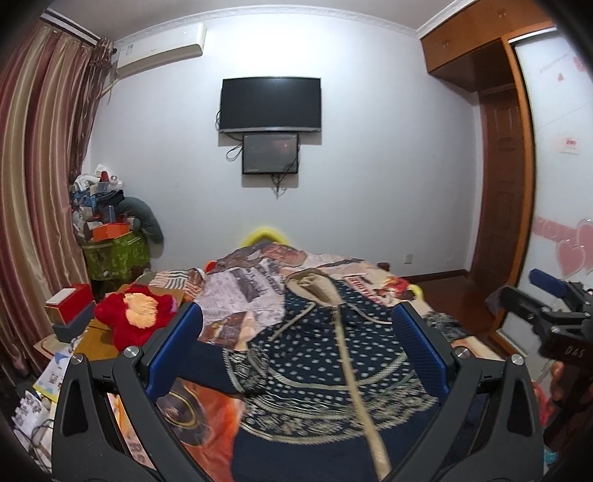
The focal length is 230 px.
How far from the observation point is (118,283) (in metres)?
1.235

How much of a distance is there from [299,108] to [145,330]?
5.199ft

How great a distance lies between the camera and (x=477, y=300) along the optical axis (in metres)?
1.545

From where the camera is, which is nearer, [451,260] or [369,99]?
[369,99]

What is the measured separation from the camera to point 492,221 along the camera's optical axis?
1618 mm

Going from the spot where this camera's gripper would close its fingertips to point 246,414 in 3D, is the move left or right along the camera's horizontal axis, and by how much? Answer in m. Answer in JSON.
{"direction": "left", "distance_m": 0.094}

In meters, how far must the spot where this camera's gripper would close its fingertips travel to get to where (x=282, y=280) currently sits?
0.727

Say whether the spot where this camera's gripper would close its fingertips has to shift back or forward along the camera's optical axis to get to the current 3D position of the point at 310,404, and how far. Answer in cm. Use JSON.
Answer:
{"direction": "forward", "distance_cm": 19.7}

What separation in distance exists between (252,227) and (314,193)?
531 millimetres

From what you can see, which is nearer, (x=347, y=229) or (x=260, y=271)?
(x=260, y=271)

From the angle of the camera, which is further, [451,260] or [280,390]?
[451,260]

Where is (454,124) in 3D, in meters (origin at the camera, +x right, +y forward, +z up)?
(1.544, 1.635, 1.121)

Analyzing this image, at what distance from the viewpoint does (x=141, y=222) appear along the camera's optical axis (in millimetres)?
1415

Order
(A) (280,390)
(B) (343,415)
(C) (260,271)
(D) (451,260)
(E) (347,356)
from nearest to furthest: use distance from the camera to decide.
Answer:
1. (B) (343,415)
2. (A) (280,390)
3. (E) (347,356)
4. (C) (260,271)
5. (D) (451,260)

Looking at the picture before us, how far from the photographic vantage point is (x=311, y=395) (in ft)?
1.164

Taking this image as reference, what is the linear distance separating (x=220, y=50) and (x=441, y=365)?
2.106 metres

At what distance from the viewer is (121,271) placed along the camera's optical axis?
1207mm

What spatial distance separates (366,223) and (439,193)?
812mm

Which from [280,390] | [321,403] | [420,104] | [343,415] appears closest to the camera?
[343,415]

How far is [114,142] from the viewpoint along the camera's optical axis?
136.4 centimetres

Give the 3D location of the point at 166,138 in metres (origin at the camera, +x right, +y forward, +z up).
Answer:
(-1.021, 1.442, 0.780)

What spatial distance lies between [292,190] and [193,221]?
2.638 ft

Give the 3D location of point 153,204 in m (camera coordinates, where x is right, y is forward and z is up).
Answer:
(-1.158, 1.554, 0.273)

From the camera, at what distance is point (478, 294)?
5.333ft

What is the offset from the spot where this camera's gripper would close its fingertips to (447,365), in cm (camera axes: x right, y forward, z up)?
(5.5, -7.0, -1.1)

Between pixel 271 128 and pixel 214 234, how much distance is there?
903 millimetres

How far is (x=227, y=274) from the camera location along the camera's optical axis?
82.7cm
